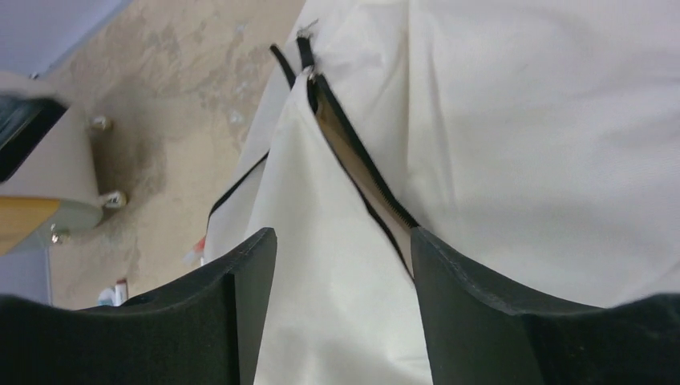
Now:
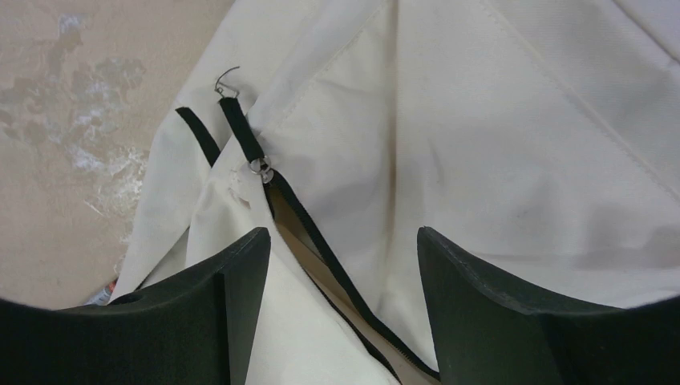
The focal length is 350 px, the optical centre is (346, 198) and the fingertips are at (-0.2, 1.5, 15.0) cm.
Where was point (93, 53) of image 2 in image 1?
[248, 44]
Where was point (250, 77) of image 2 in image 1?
[324, 28]
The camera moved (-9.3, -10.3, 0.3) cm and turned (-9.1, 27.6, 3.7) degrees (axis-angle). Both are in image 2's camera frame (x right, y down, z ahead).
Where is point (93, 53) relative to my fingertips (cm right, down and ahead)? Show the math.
In image 1: (248, 44)
Lens distortion: small
Corrected for the turn = (248, 44) rotated by (9.1, -27.6, -3.7) degrees = (-31, -84)
Disparity in y = -84 - 53 = -137 px
Pixels from centre = -84 - 198 = -282 px
Depth = (focal length * move down - pixels from centre * move ahead) / disparity = (350 * (-10.3) - (-282) * 0.3) / (-137) = (-3605 - (-84.6)) / (-137) = -3520.4 / (-137) = 25.7 cm
Right of the camera ≈ -18.9 cm
Down from the camera ≈ -10.9 cm
Offset = (right, down, depth) - fingertips = (-18.9, -10.9, 25.7) - (-0.2, 1.5, 15.0) = (-18.7, -12.4, 10.7) cm
Between the fingers? no
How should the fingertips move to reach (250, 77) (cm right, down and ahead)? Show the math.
In image 1: (324, 28)
Lens distortion: small
Corrected for the turn = (324, 28) rotated by (9.1, -27.6, -3.7) degrees = (102, -81)
Disparity in y = -81 - 77 = -158 px
Pixels from centre = -81 - 198 = -279 px
Depth = (focal length * move down - pixels from centre * move ahead) / disparity = (350 * (-10.3) - (-279) * 0.3) / (-158) = (-3605 - (-83.7)) / (-158) = -3521.3 / (-158) = 22.3 cm
Right of the camera = (x - centre x) * depth / focal length = (250 - 346) * 22.3 / 350 = -6.1 cm
Down from the camera = (y - centre y) * depth / focal length = (77 - 198) * 22.3 / 350 = -7.7 cm
Offset = (right, down, depth) - fingertips = (-6.1, -7.7, 22.3) - (-0.2, 1.5, 15.0) = (-5.9, -9.2, 7.3) cm
Between the fingers? no
